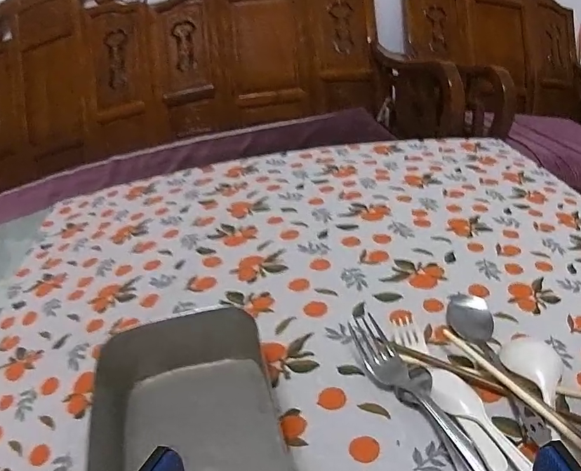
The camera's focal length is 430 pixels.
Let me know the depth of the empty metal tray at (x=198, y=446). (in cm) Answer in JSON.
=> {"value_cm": 26.7}
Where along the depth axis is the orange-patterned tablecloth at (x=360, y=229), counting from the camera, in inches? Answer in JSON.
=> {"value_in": 19.7}
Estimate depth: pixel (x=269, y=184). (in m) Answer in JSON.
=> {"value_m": 0.632}
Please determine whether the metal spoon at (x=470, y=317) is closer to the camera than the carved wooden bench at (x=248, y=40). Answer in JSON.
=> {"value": true}
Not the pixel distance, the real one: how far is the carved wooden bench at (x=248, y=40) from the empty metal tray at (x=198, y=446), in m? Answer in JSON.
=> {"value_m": 1.250}
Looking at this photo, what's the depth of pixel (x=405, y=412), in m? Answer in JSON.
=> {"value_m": 0.276}
